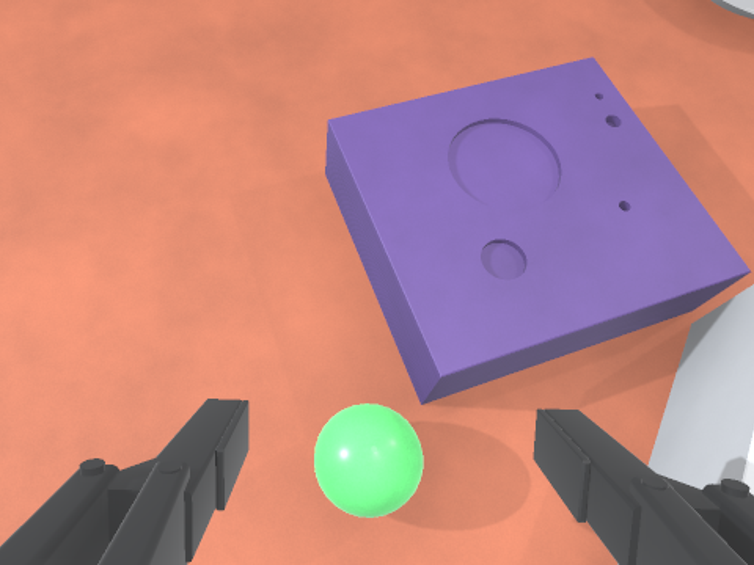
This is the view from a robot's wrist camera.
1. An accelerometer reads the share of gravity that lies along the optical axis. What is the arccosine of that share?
27 degrees
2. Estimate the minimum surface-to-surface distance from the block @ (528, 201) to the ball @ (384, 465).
0.7 inches
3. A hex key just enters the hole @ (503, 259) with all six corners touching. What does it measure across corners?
0.8 inches
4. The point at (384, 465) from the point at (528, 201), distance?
5.4 inches
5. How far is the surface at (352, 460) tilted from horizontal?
24 degrees
